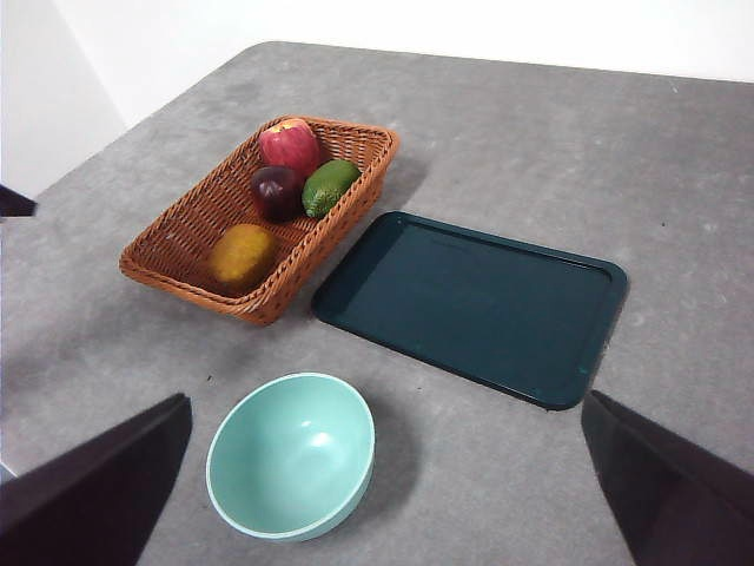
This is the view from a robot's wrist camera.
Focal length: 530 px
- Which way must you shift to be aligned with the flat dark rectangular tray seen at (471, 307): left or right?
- I'm going with right.
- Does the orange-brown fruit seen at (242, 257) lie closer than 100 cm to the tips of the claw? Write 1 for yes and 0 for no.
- 1
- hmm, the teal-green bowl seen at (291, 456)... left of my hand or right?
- I'm going with left.
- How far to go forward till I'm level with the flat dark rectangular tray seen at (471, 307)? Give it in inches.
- 13.5 in along the approach axis.
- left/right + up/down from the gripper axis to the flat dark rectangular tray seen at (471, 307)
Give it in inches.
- You'd move 3.1 in right and 5.0 in down.
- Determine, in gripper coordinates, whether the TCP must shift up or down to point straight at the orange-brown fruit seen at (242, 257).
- It's down in the gripper's frame.
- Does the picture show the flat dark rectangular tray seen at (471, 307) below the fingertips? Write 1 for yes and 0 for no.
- 0.
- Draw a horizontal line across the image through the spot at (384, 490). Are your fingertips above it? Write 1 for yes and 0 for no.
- 1.
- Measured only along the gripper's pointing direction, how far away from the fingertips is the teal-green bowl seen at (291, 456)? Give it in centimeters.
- 23.4 cm.
